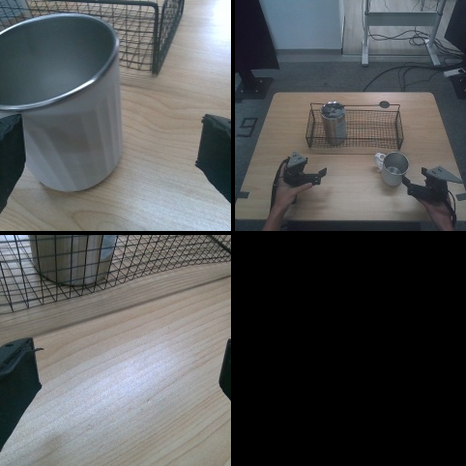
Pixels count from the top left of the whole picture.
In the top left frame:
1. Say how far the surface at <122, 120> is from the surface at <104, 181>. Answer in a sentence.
They're about 2.5 inches apart.
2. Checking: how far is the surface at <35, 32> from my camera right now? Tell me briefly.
Depth: 5.9 inches.
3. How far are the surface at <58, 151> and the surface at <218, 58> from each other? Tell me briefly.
Roughly 8.6 inches in a straight line.
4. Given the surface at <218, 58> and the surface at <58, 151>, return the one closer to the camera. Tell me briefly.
The surface at <58, 151>.
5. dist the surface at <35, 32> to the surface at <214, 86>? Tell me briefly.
Just about 7.0 inches.
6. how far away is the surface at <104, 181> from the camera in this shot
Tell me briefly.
6.9 inches, roughly.
